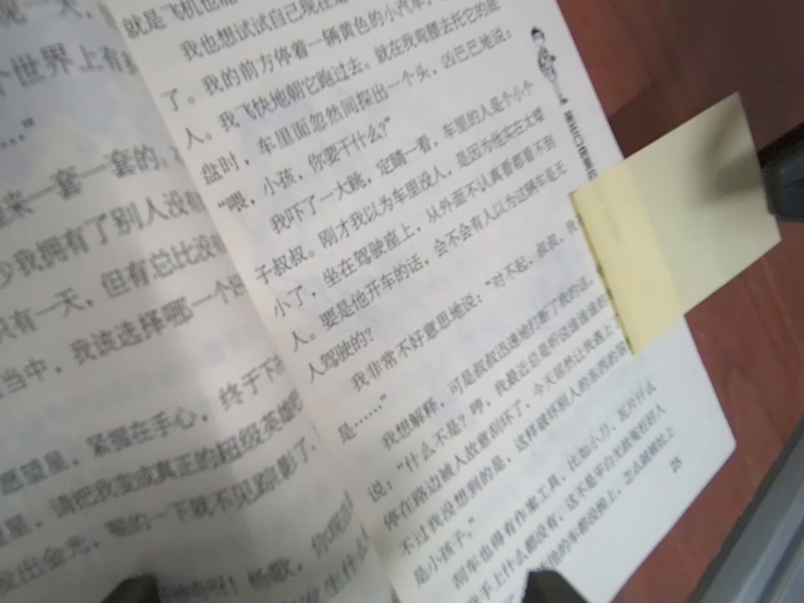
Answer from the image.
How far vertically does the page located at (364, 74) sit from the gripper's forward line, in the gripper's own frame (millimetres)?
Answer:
up by 78 millimeters
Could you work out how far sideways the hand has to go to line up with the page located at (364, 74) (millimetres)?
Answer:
right by 4 millimeters
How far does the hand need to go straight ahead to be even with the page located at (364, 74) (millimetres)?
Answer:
about 79 millimeters
